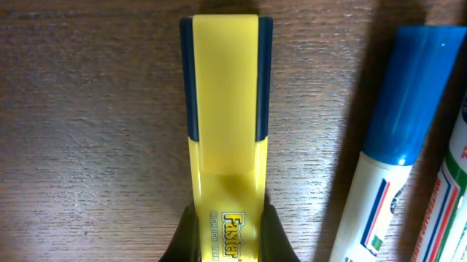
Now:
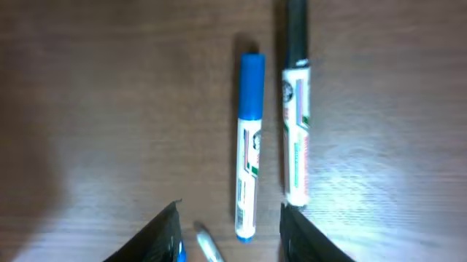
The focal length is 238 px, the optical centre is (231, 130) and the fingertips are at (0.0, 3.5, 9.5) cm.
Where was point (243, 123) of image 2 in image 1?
[383, 169]
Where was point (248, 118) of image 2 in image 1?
[394, 160]
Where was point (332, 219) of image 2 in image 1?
out of view
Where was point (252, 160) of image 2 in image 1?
[379, 229]
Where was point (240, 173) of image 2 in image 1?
[351, 248]
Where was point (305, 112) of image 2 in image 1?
out of view
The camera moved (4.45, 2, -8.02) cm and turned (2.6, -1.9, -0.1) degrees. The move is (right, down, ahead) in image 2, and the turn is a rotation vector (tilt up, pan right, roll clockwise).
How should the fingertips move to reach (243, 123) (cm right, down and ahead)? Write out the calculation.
In image 1: (383, 169)
Lens distortion: small
Without the rotation = (383, 169) rotated by (-2.6, 1.9, 0.1) degrees = (396, 181)
Parallax in x = 396 − 243 = 153 px
Pixels from centre = 396 − 231 = 165 px
Depth = (focal length × move right − pixels from centre × move ahead) / parallax = (238 × 4.45 − 165 × (-8.02)) / 153 = (1059.1 − (-1323.3)) / 153 = 2382.4 / 153 = 15.6 cm
Right of the camera = (x − centre x) × depth / focal length = (243 − 231) × 15.6 / 238 = 0.8 cm
Down from the camera = (y − centre y) × depth / focal length = (123 − 130) × 15.6 / 238 = -0.5 cm
From the fingertips = (right, down, depth) − fingertips = (0.8, -0.5, 15.6) − (0.0, 3.5, 9.5) = (0.8, -4.0, 6.1) cm
If I closed now, would that point be between the fingertips? no
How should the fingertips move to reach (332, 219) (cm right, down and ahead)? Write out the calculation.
In image 1: out of view, so can't triangulate
Depth by eye ≈ 18.8 cm
Right of the camera = (x − centre x) × depth / focal length = (332 − 231) × 18.8 / 238 = 8.0 cm
Down from the camera = (y − centre y) × depth / focal length = (219 − 130) × 18.8 / 238 = 7.0 cm
From the fingertips = (right, down, depth) − fingertips = (8.0, 7.0, 18.8) − (0.0, 3.5, 9.5) = (8.0, 3.5, 9.3) cm
If I closed now, would that point be between the fingertips? no
